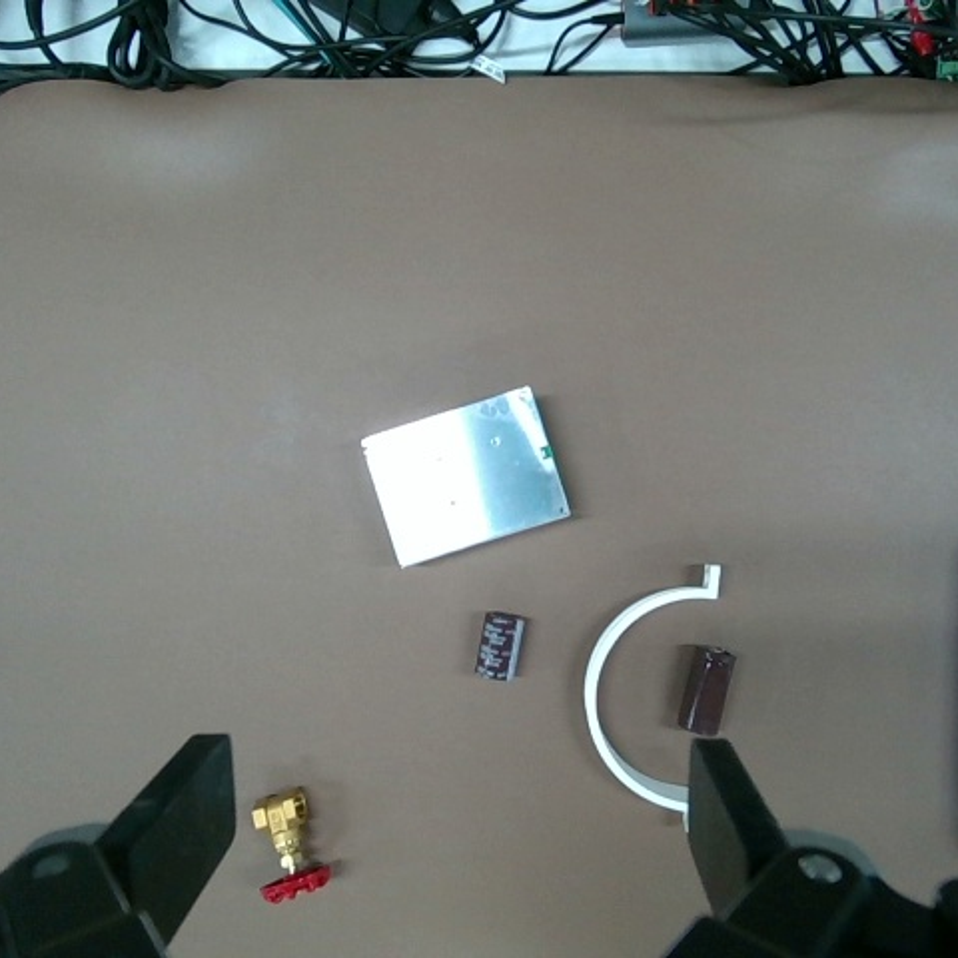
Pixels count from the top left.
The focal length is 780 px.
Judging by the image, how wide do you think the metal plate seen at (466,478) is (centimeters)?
Just about 12.8 centimeters.
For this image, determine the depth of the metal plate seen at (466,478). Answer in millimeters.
About 563 millimeters.
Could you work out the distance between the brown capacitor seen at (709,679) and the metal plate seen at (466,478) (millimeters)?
They're about 231 millimeters apart.
